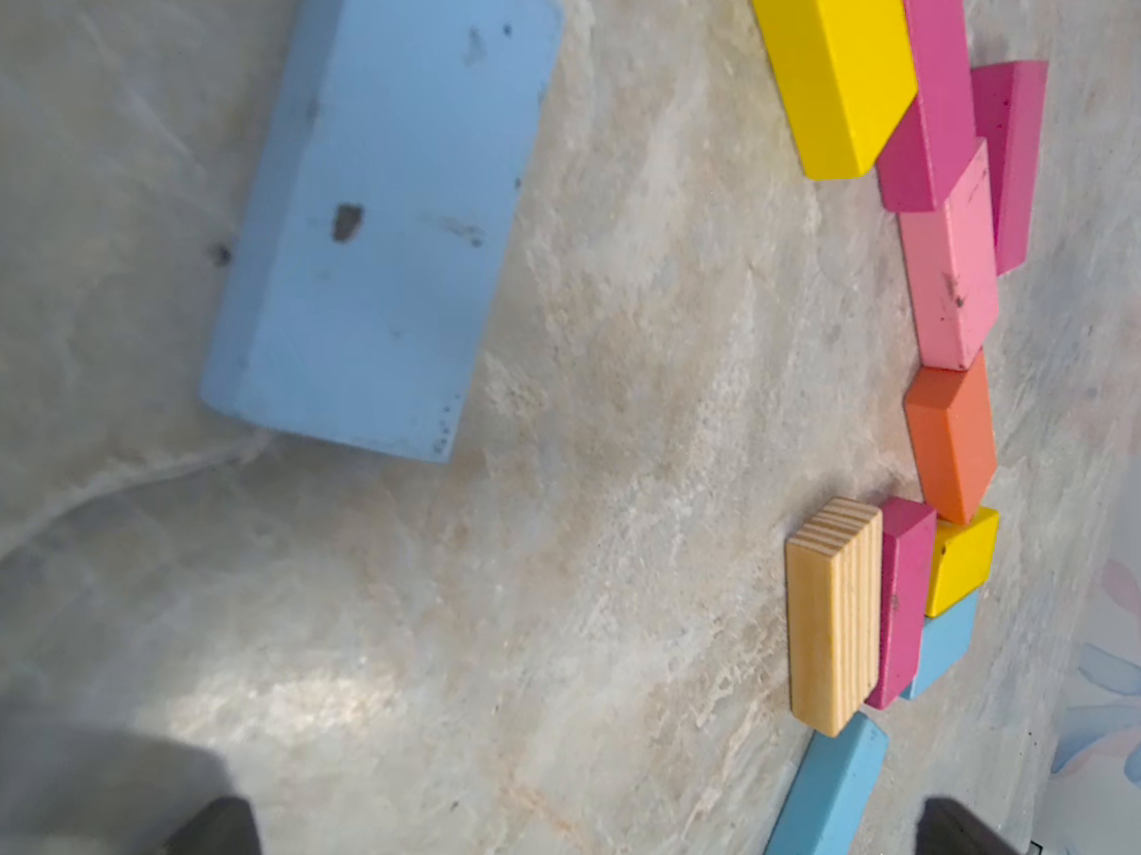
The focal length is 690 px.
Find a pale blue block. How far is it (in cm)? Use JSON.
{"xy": [384, 169], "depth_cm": 7.8}
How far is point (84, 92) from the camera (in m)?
0.070
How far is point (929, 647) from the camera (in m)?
0.246
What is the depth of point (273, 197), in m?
0.075
